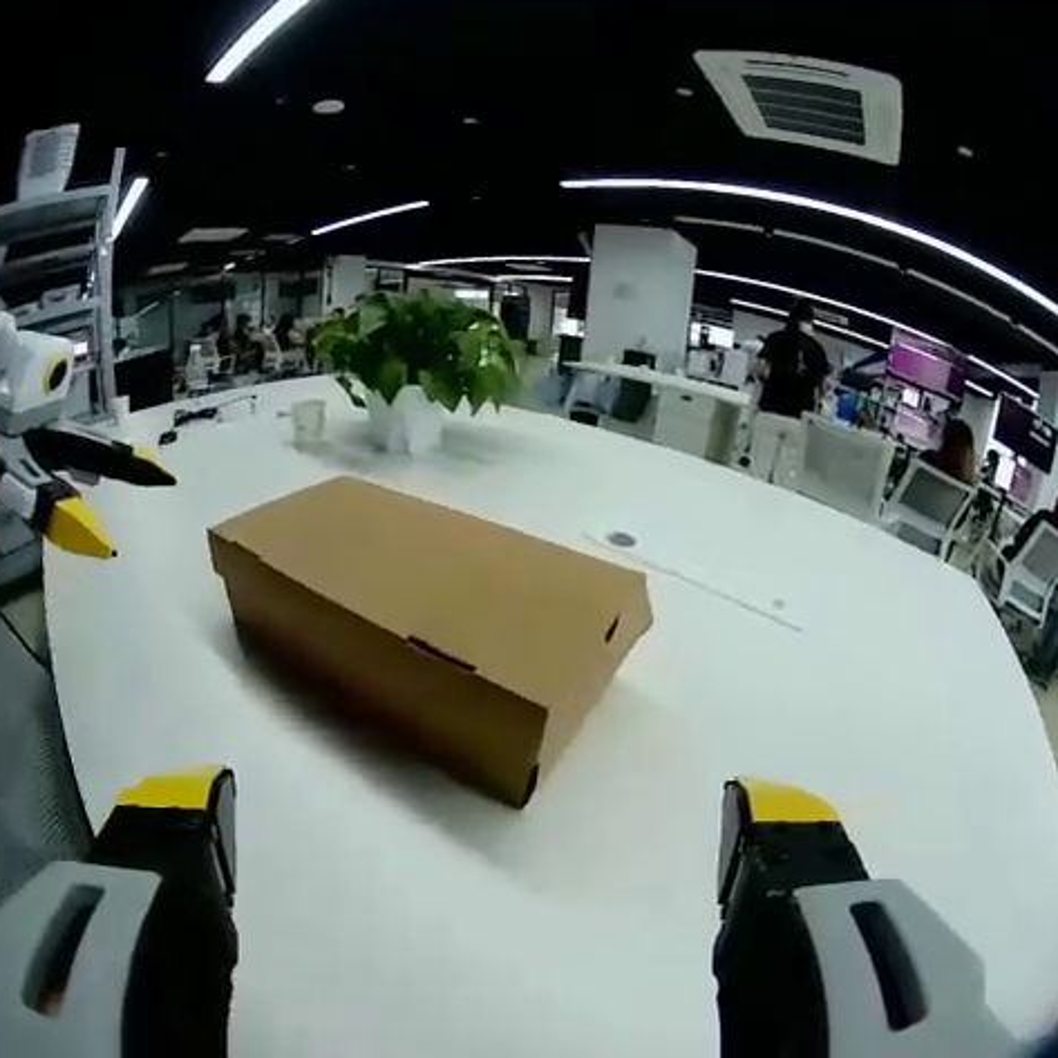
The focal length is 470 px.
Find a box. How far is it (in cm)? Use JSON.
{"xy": [468, 634], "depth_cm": 24.1}
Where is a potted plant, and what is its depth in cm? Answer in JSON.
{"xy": [423, 352], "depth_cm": 71.1}
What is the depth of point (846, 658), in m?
0.370
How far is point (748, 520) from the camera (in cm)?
68.7
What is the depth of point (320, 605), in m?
0.270
